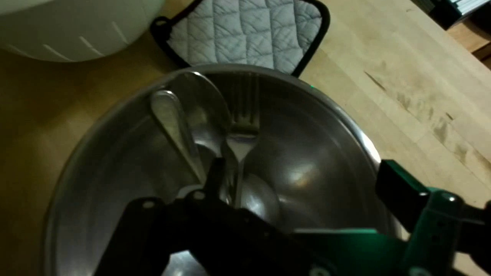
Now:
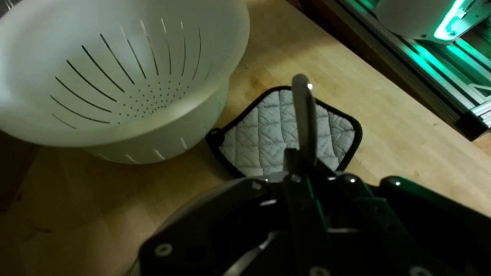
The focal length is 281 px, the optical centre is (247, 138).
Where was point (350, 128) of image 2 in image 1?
[317, 15]
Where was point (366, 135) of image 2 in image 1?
[334, 23]
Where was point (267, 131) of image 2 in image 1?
[224, 22]
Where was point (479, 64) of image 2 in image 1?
out of view
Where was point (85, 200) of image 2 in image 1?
[18, 110]
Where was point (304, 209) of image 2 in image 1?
on the gripper
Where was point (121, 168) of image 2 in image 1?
[56, 73]
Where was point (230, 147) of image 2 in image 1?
[181, 41]
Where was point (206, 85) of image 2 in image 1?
out of view
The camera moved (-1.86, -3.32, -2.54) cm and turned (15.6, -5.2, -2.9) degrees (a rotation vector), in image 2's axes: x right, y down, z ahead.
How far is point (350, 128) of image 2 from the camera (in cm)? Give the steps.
Match in image 1: (317, 15)
Lens distortion: small
With the camera's turn undone = (317, 15) rotated by (-15.6, 5.2, 2.9) degrees = (343, 100)
Shift in y = 100 − 128 = -28 px
Pixels from centre = 100 − 138 = -38 px
Depth = (focal length × move down − pixels from centre × move ahead) / shift = (281 × (-3.32) − (-38) × (-2.54)) / (-28) = (-932.92 − 96.52) / (-28) = -1029.44 / (-28) = 36.8 cm
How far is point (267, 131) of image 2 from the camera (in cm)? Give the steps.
Match in image 1: (224, 22)
Lens distortion: small
With the camera's turn undone = (224, 22) rotated by (-15.6, 5.2, 2.9) degrees = (254, 104)
Shift in y = 104 − 131 = -27 px
Pixels from centre = 104 − 138 = -34 px
Depth = (focal length × move down − pixels from centre × move ahead) / shift = (281 × (-3.32) − (-34) × (-2.54)) / (-27) = (-932.92 − 86.36) / (-27) = -1019.28 / (-27) = 37.8 cm
